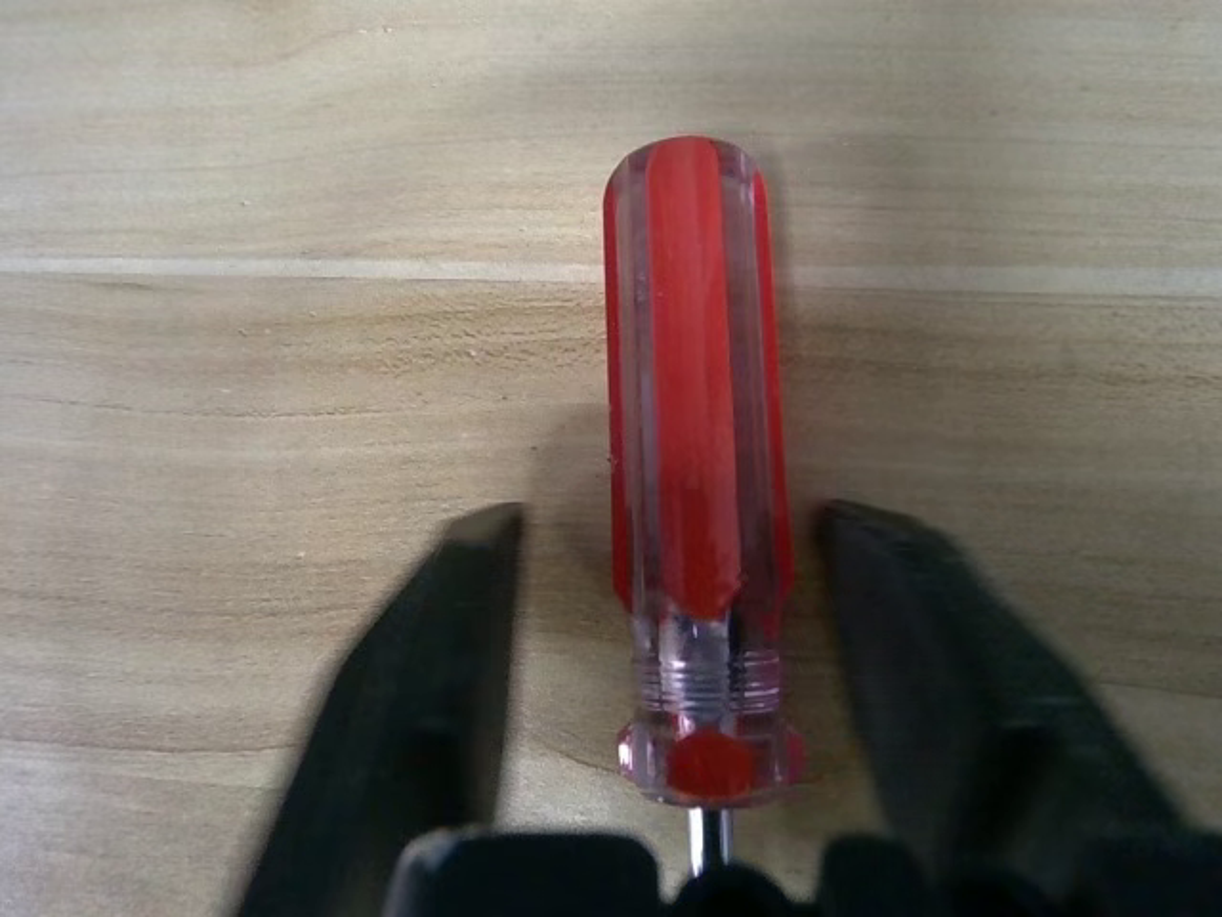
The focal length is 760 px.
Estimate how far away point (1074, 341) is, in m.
0.110
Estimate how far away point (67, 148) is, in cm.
14.1
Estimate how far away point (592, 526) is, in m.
0.114
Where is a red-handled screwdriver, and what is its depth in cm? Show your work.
Position in the image: (697, 480)
Endpoints: (611, 507), (787, 499)
Size in the image = √((787 - 611)² + (507 - 499)²) = 176 px
Real size ≈ 2.3 cm
Depth = focal length × real size / size in the image = 760 × 2.3 / 176 = 9.9 cm
